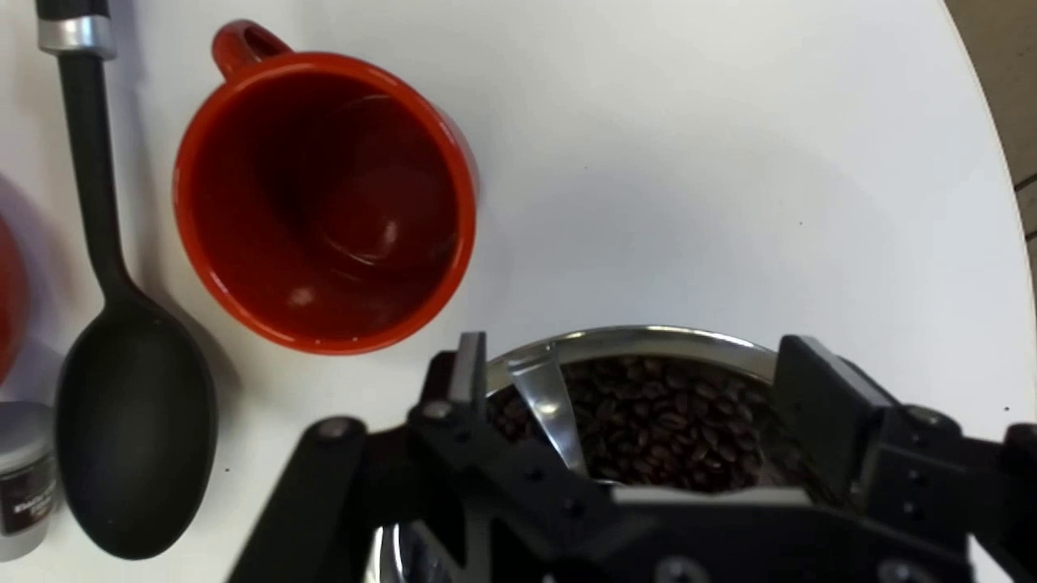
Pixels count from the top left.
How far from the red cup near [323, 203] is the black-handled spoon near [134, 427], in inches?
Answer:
5.2 in
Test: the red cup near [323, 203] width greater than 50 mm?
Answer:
yes
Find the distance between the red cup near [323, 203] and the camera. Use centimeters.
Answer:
25.6 cm
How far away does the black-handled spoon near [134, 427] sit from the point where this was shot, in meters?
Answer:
0.264 m
